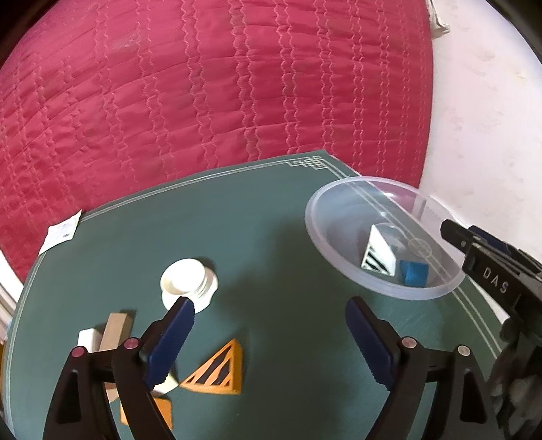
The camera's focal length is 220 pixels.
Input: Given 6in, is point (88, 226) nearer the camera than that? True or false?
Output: False
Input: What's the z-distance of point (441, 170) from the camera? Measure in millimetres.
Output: I'd estimate 628mm.
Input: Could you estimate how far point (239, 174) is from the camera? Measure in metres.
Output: Somewhere near 0.433m.
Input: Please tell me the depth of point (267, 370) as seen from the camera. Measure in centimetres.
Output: It's roughly 14.5cm from the lens.
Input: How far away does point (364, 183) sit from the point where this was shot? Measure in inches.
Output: Around 12.5in.
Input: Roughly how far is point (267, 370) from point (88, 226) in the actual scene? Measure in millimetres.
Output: Roughly 461mm in a straight line.
